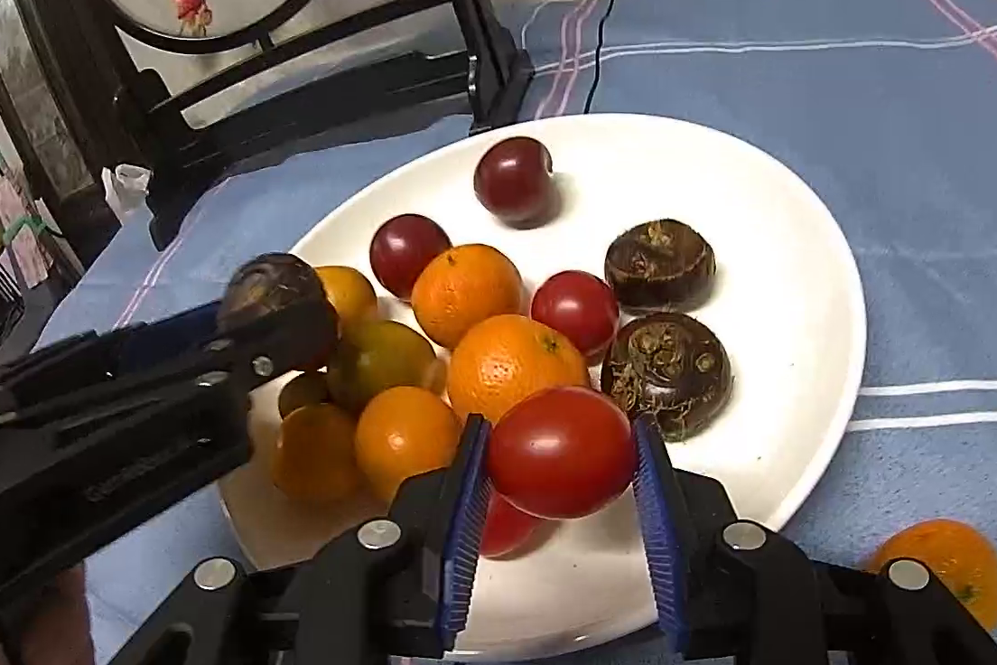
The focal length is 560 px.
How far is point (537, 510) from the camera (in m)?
0.107
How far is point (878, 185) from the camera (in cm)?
24.0
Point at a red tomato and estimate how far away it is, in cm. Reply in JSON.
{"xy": [564, 453], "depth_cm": 10.3}
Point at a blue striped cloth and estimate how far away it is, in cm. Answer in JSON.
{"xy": [966, 182], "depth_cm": 22.4}
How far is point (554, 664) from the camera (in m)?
0.134
